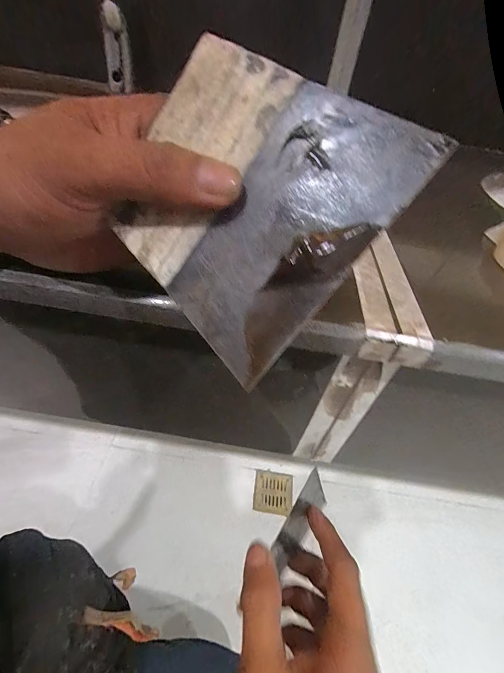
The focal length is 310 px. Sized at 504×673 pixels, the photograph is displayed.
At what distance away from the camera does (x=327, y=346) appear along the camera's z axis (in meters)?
0.184

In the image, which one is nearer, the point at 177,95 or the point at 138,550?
the point at 177,95

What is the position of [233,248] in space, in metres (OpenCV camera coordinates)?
(-0.007, -0.035, 0.123)

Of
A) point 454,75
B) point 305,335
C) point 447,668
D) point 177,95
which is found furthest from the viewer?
point 447,668

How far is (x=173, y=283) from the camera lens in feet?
0.426

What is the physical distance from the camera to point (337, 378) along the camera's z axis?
0.769 ft

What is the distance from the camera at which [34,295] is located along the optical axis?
18.2cm

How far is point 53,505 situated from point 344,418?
87.9cm

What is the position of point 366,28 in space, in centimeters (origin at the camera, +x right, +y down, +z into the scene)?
(19.2, -51.6, 51.7)

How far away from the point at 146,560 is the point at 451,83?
1.210 meters

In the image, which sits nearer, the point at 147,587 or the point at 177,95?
the point at 177,95

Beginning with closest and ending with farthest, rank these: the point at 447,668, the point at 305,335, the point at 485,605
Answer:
the point at 305,335 < the point at 447,668 < the point at 485,605

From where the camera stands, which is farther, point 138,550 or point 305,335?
point 138,550

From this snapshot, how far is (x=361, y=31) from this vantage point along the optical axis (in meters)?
0.518

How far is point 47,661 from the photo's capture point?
0.756 feet

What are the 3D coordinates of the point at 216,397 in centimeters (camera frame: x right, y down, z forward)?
(-3.5, 6.0, 30.4)

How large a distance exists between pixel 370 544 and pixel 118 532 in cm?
64.7

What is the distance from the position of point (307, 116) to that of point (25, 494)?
3.437 feet

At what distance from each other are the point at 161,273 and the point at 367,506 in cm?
96.7

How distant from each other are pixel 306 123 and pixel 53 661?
1.245 feet

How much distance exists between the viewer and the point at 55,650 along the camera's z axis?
0.236 meters

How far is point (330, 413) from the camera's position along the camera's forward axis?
26.6 centimetres

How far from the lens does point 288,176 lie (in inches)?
4.51
